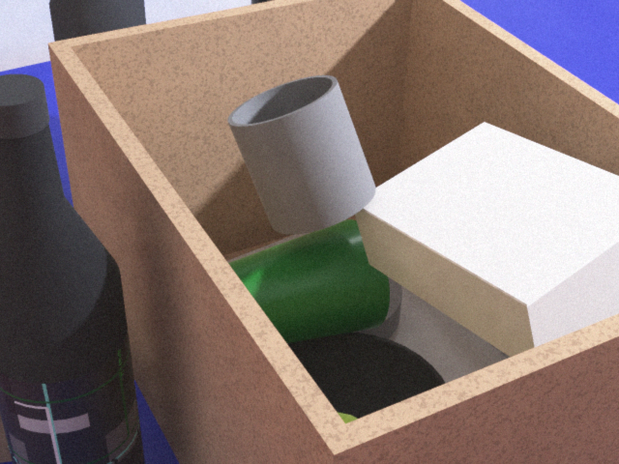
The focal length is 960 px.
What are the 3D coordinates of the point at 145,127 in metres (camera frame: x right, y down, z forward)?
(-0.121, -0.078, 0.720)

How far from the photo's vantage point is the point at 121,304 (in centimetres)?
52.0

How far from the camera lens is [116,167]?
58.0 centimetres

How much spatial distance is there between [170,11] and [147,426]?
2.141ft

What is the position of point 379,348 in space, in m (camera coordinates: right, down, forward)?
(0.049, 0.082, 0.676)

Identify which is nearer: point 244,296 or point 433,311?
point 244,296

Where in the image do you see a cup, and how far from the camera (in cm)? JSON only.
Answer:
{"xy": [317, 284], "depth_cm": 63.0}

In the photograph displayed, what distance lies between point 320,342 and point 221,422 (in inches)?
6.46

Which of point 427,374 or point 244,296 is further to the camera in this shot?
point 427,374

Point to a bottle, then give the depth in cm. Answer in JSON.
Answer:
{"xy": [49, 300], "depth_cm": 48.1}

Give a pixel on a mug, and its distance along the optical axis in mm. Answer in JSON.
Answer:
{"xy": [303, 155], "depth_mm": 574}

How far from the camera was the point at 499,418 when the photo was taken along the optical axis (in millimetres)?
427

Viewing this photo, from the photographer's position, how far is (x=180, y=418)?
0.612 metres

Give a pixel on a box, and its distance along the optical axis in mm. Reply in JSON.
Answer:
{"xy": [519, 238], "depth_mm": 538}

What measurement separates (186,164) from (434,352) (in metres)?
0.241

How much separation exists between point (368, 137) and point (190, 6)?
18.07 inches

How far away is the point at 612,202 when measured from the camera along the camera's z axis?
54.1cm

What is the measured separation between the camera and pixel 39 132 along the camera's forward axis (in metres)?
0.449

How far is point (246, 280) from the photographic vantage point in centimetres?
62.0

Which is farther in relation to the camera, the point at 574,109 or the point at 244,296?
the point at 574,109

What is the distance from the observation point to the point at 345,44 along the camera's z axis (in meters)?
0.765
